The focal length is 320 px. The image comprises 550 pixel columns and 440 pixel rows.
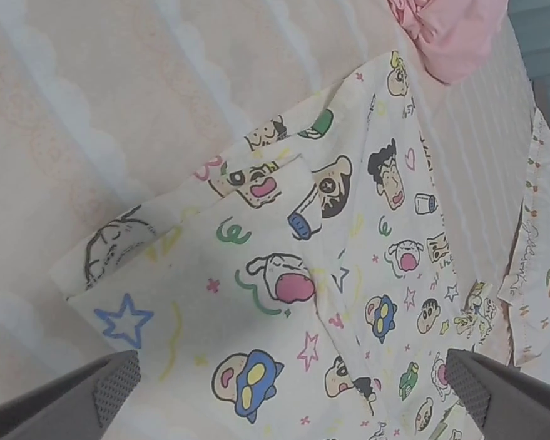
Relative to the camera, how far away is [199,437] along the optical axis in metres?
0.173

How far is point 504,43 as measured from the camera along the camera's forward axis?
69.9cm

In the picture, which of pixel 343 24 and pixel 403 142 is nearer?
pixel 343 24

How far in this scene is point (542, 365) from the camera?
0.722m

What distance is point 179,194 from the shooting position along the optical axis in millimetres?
161

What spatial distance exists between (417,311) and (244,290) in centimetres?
24.6

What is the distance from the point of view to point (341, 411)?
235 mm

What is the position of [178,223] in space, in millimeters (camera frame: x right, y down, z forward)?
(-45, 2, 150)

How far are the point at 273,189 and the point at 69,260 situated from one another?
10.3 cm

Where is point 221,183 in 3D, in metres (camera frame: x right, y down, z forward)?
(-0.029, -0.020, 0.173)

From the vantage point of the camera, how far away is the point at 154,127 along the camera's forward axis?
157 millimetres

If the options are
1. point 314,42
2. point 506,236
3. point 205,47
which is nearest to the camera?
point 205,47

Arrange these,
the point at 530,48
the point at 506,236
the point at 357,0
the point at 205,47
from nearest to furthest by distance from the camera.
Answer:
the point at 205,47
the point at 357,0
the point at 506,236
the point at 530,48

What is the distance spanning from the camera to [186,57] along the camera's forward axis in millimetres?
165

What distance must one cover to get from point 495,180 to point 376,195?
442 mm

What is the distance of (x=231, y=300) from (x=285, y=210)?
5.6 cm

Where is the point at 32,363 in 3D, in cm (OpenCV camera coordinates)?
(-10.9, 6.6, 12.1)

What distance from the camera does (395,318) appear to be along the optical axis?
311mm

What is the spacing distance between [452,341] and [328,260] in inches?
12.80

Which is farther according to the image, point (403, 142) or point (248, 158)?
point (403, 142)

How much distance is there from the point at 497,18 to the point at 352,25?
19.5 cm

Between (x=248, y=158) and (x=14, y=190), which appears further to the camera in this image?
(x=248, y=158)

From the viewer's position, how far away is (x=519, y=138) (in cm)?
72.5
